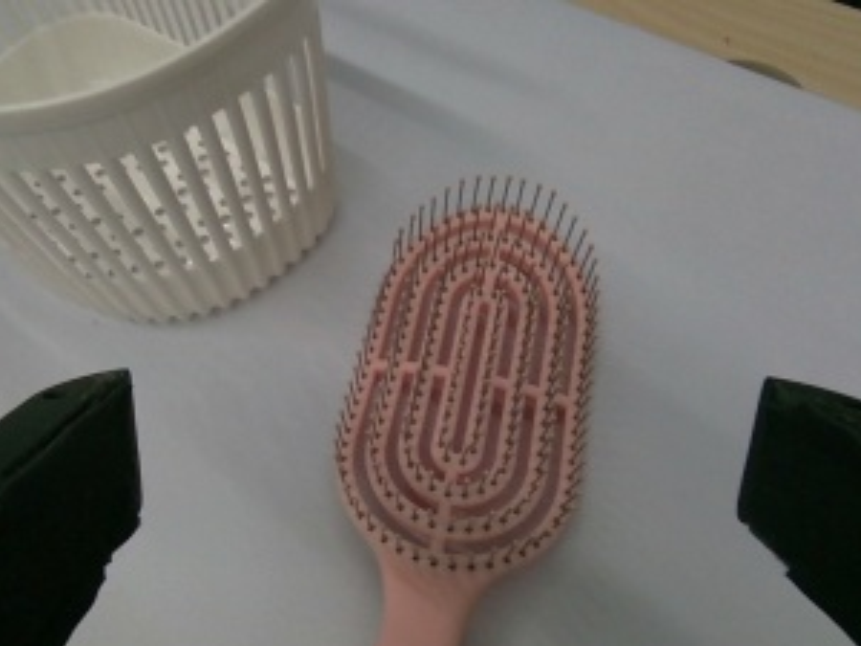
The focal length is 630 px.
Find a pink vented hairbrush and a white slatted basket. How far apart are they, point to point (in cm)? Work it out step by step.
Pink vented hairbrush: at (463, 423), depth ≈ 18.6 cm
White slatted basket: at (110, 124), depth ≈ 13.8 cm
Offset across the image ≈ 11.2 cm
Depth offset = 18.6 − 13.8 = 4.8 cm
Distance = √(offset across the image² + depth offset²) = √(11.2² + 4.8²) = 12.2 cm
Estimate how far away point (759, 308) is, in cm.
20.8
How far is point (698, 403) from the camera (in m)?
0.195
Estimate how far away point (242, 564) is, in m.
0.182
